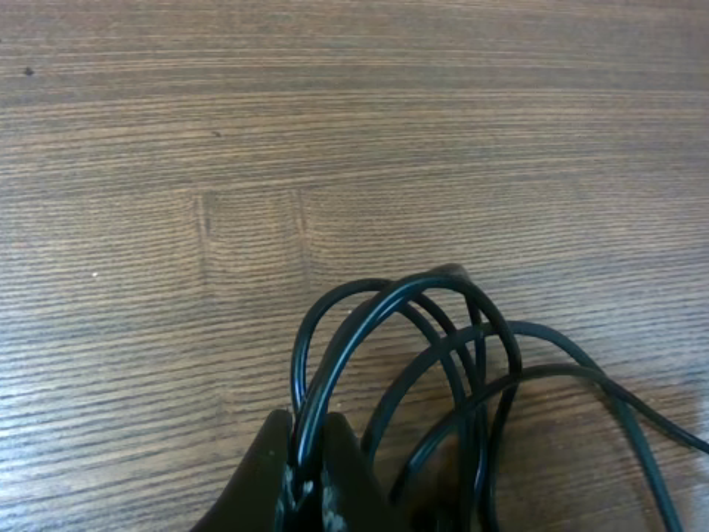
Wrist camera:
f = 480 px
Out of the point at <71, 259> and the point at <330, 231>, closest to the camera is the point at <71, 259>.
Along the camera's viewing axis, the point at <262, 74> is 8 inches out.
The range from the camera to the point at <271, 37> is 8 inches.
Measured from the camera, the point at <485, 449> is 6 inches away.
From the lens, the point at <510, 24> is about 10 inches away.
